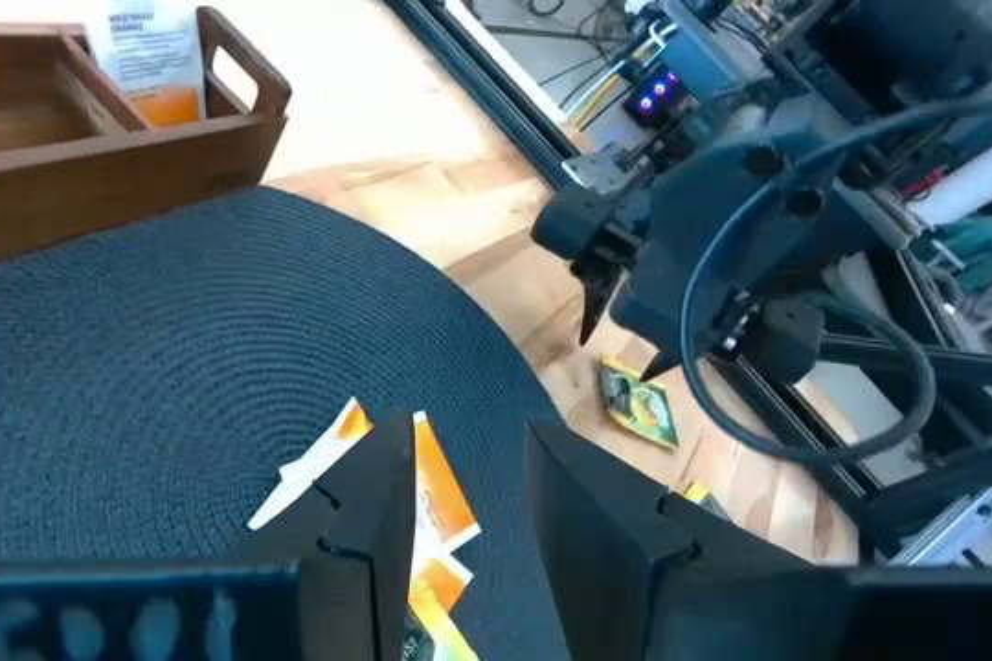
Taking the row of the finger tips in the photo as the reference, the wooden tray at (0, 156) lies above it.
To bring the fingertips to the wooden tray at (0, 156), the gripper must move 164 millimetres to the left, 44 millimetres up and 125 millimetres forward.
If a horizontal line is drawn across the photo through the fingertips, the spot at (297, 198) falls above it.
